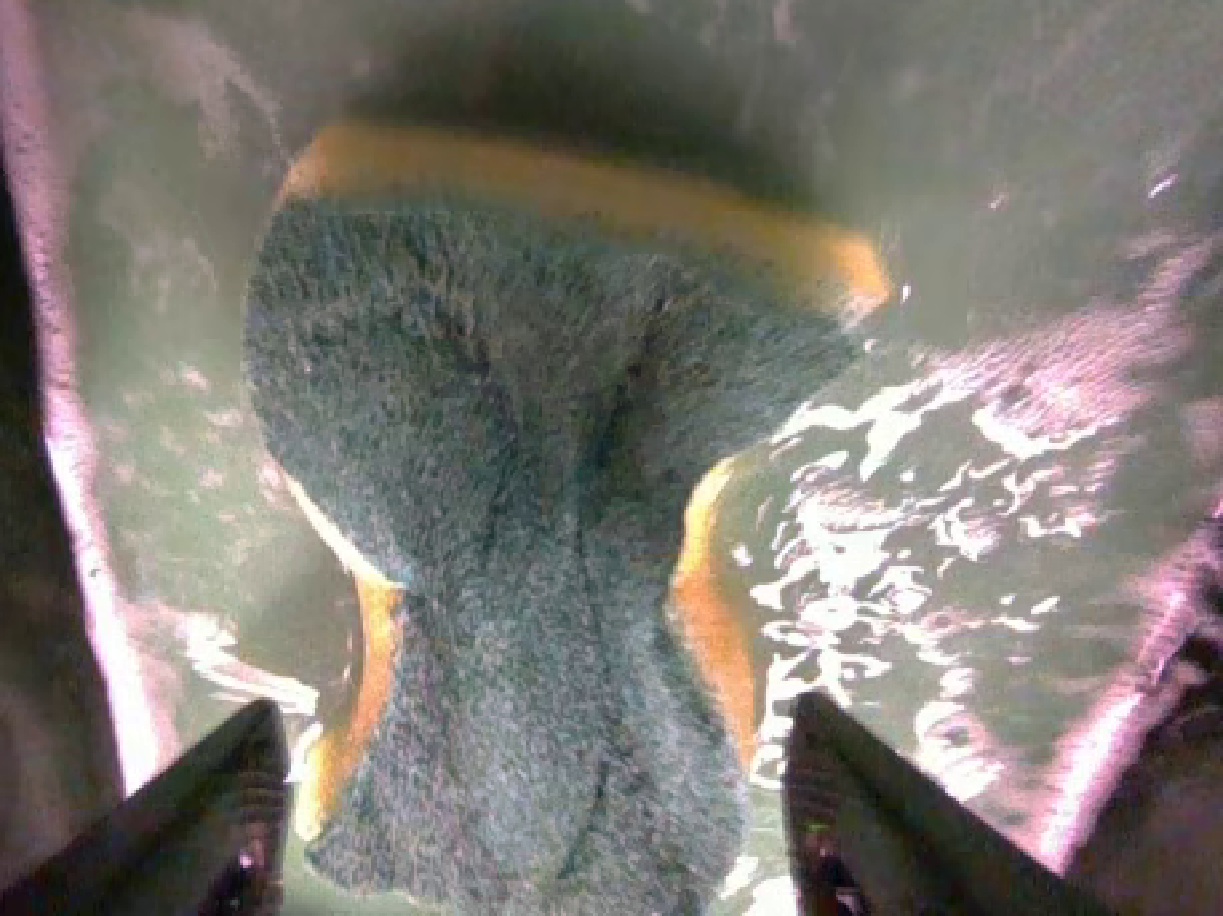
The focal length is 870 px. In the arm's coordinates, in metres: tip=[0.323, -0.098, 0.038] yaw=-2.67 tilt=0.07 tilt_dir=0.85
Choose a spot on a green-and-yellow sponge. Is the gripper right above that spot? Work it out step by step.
Green-and-yellow sponge: at (514, 490)
Going straight down, the gripper lands at: (540, 725)
Gap right in the image ~ -0.003 m
Gap up in the image ~ 0.026 m
Image right, in the arm's axes = (cos(yaw), sin(yaw)) = (cos(-2.67), sin(-2.67)) = (-0.891, -0.454)
Image up, in the arm's axes = (-sin(yaw), cos(yaw)) = (0.454, -0.891)
Move = gap right * image right + gap up * image up = -0.003 * (-0.891, -0.454) + 0.026 * (0.454, -0.891) = (0.014, -0.022) m
New position = tip + move = (0.323, -0.098) + (0.014, -0.022) = (0.337, -0.120) m
Distance to move = sqrt(0.014**2 + (-0.022)**2) = 0.026 m
Lined up (within 0.02 m)? 0.026 >= 0.02, so no
